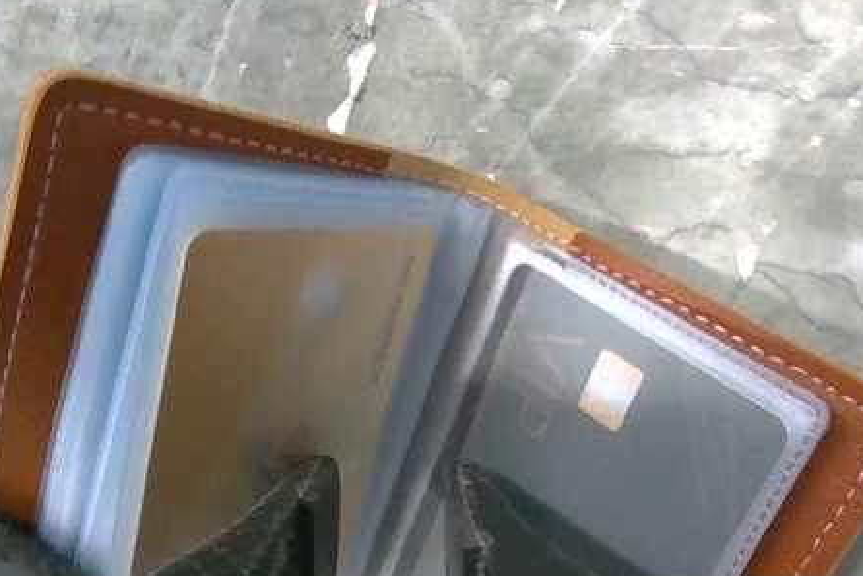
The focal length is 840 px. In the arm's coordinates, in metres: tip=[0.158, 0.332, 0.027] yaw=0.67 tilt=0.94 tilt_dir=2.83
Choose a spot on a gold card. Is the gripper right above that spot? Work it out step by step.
Gold card: at (295, 297)
Where the gripper would land: (436, 466)
Gap right in the image: about 0.000 m
Gap up in the image: about 0.033 m
Image right, in the arm's axes = (cos(yaw), sin(yaw)) = (cos(0.67), sin(0.67)) = (0.784, 0.621)
Image up, in the arm's axes = (-sin(yaw), cos(yaw)) = (-0.621, 0.784)
Move = gap right * image right + gap up * image up = 0.000 * (0.784, 0.621) + 0.033 * (-0.621, 0.784) = (-0.020, 0.026) m
Goal = tip + move = (0.158, 0.332) + (-0.020, 0.026) = (0.138, 0.358) m
Length of the move = sqrt((-0.020)^2 + 0.026^2) = 0.033 m
Lined up (within 0.02 m)? 0.033 >= 0.02, so no
